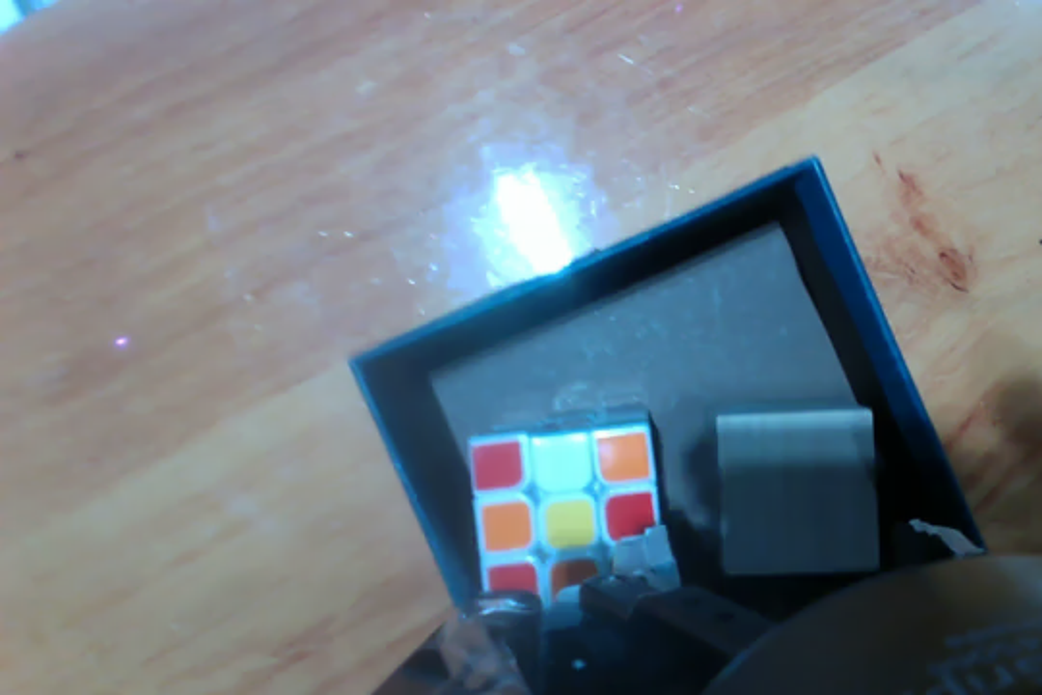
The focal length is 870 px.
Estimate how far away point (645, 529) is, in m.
0.252
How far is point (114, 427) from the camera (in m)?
0.312
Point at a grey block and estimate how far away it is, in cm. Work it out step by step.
Position in the image: (795, 456)
Edge pixels: (794, 412), (801, 572)
Span in pixels = √((801 - 794)² + (572 - 412)²) = 160 px
Real span ≈ 4.7 cm
Depth = focal length × real span / span in pixels = 870 × 4.7 / 160 = 25.6 cm
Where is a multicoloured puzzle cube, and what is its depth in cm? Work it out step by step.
Position in the image: (564, 483)
Edge pixels: (477, 523), (659, 505)
Span in pixels = √((659 - 477)² + (523 - 505)²) = 183 px
Real span ≈ 5.3 cm
Depth = focal length × real span / span in pixels = 870 × 5.3 / 183 = 25.2 cm
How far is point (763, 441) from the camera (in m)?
0.260
